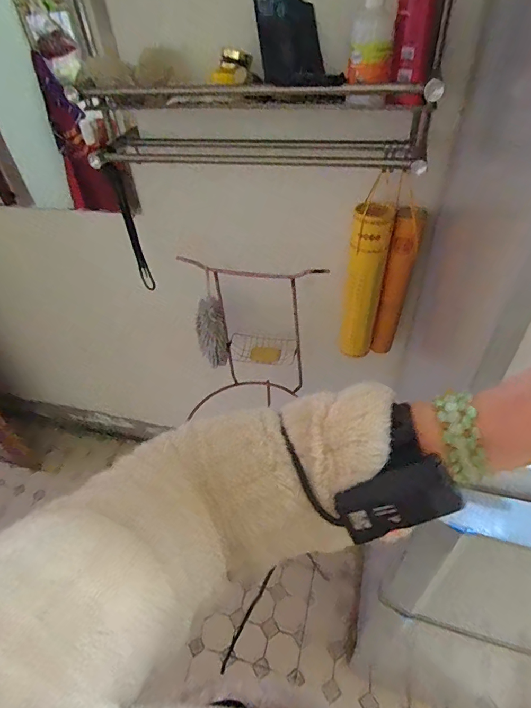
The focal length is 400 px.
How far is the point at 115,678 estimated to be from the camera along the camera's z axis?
7.73 inches

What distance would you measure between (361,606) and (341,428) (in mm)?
1244

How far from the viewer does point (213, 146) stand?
751 mm

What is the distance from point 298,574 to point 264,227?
3.600ft

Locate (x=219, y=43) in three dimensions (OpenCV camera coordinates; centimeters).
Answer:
(-7.3, -49.6, 63.9)

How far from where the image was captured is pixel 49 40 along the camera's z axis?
2133mm

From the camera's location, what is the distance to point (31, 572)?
0.647ft

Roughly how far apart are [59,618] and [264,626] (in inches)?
50.96

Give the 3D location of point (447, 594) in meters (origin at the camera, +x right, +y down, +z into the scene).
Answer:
(0.539, 0.716, 1.189)

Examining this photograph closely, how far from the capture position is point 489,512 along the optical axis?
1.409ft

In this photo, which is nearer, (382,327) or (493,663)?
(382,327)

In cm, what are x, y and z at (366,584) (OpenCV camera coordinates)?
(32.1, 73.0, 126.6)

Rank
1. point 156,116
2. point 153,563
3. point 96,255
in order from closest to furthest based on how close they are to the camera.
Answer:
1. point 153,563
2. point 156,116
3. point 96,255

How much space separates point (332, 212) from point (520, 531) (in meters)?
0.679

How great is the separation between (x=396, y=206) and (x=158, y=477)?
0.653 metres

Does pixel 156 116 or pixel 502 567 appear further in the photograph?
pixel 502 567

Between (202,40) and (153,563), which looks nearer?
(153,563)

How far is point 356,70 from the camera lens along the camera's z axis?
0.567 meters

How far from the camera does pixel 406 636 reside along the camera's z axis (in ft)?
3.911

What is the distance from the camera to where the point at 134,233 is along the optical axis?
0.880 m

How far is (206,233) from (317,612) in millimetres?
1183

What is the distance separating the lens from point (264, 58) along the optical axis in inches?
23.78

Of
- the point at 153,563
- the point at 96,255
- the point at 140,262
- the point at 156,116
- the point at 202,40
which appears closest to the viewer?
the point at 153,563
